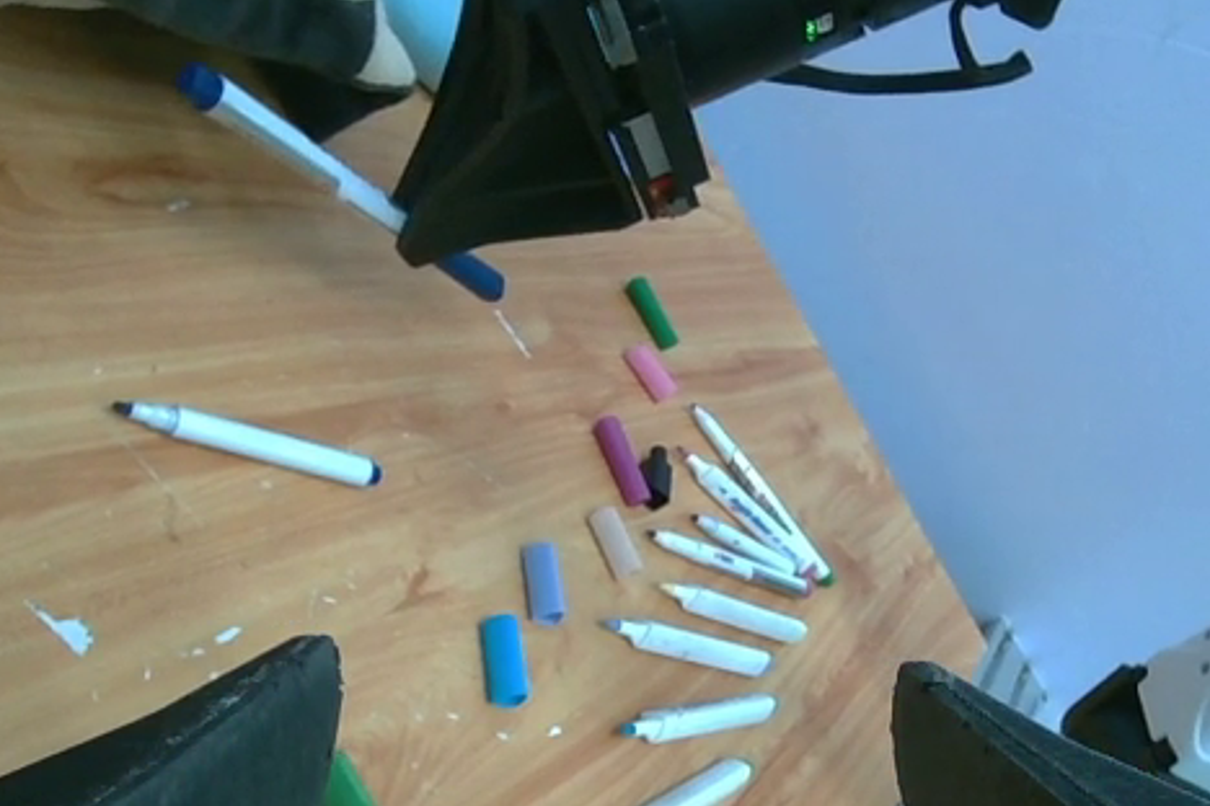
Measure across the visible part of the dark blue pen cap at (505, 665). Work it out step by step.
True size ≈ 3.2 cm
Edges: (500, 615), (510, 705)
Size in pixels = sqrt((510 - 500)^2 + (705 - 615)^2) = 91 px
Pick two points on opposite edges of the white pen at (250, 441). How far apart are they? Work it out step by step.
True size ≈ 8.6 cm
Edges: (115, 405), (382, 477)
Size in pixels = sqrt((382 - 115)^2 + (477 - 405)^2) = 277 px
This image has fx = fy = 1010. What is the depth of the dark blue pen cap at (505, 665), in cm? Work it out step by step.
Depth = focal length * true size / size in pixels = 1010 * 3.2 / 91 = 35.5 cm
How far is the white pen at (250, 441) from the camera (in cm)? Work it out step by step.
Depth = focal length * true size / size in pixels = 1010 * 8.6 / 277 = 31.4 cm
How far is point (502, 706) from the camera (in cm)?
34.5
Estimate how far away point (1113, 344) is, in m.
0.726
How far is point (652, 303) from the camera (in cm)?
55.6
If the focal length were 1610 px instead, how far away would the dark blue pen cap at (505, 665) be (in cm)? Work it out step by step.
Depth = focal length * true size / size in pixels = 1610 * 3.2 / 91 = 56.6 cm
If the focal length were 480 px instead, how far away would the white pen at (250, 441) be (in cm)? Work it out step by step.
Depth = focal length * true size / size in pixels = 480 * 8.6 / 277 = 14.9 cm
